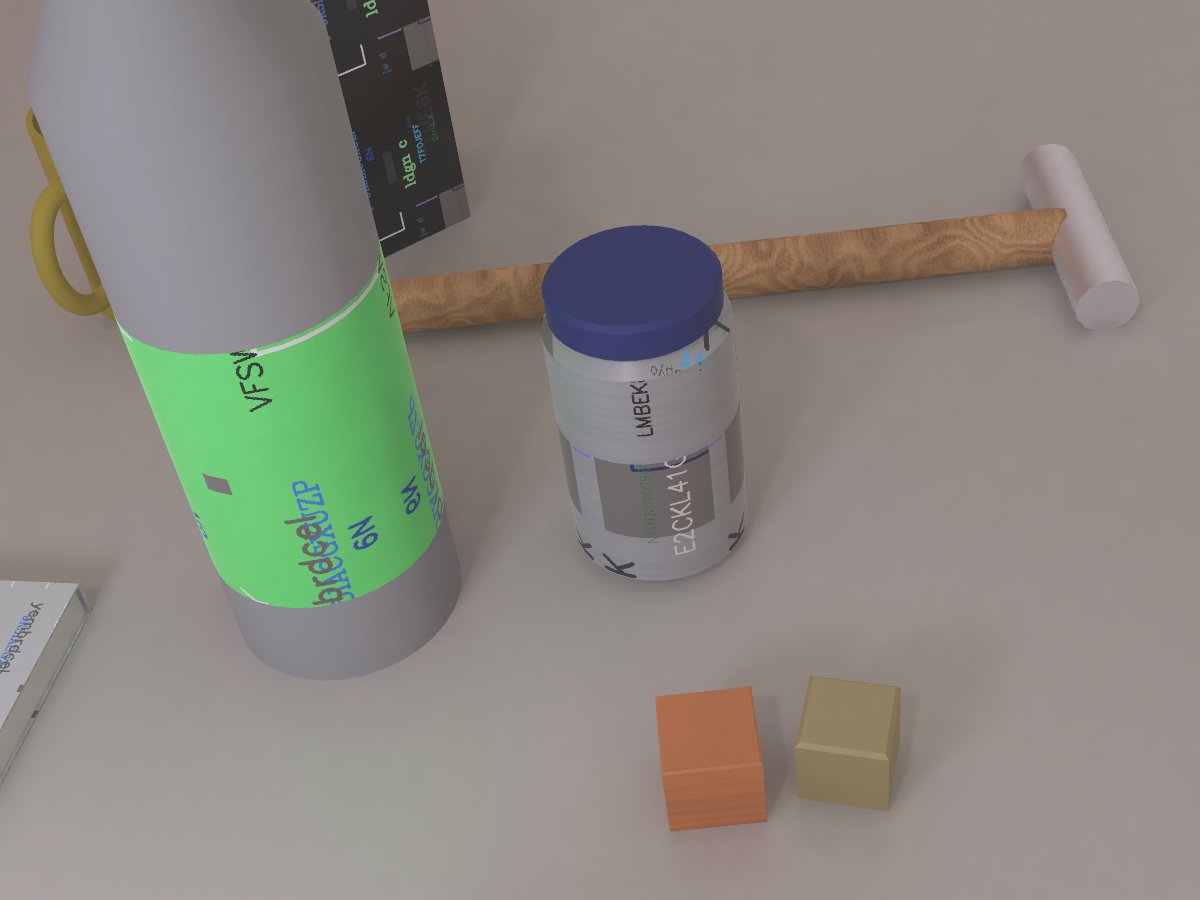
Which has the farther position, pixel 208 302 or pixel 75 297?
pixel 75 297

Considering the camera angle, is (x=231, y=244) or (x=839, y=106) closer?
(x=231, y=244)

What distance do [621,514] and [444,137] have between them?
27.6 cm

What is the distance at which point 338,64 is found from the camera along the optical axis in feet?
2.352

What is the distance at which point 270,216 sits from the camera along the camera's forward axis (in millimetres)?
459

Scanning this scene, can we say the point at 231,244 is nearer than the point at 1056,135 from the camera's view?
Yes

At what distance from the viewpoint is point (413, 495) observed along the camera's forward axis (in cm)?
55.7

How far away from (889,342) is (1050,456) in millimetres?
97

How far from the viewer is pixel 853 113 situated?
83.9cm

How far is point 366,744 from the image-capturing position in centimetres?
56.2

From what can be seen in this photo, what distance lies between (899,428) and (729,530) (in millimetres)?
102

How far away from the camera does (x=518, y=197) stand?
0.815 metres

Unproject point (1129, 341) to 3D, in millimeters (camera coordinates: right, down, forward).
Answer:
(226, -46, 677)

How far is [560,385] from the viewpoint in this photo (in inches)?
21.73

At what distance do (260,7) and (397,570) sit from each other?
0.684 ft

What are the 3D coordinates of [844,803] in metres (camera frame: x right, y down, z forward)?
(0.080, 0.116, 0.518)

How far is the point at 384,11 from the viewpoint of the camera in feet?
2.352

